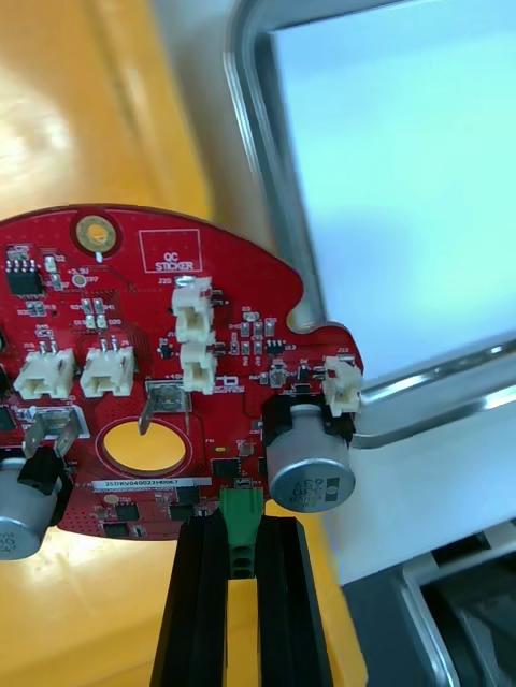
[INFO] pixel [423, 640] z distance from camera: 22.3 inches.
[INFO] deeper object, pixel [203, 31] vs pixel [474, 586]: Pixel [474, 586].
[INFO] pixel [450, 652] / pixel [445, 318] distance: 20.8 inches.
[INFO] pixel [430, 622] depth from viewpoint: 22.1 inches.
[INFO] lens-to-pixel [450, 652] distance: 21.7 inches.
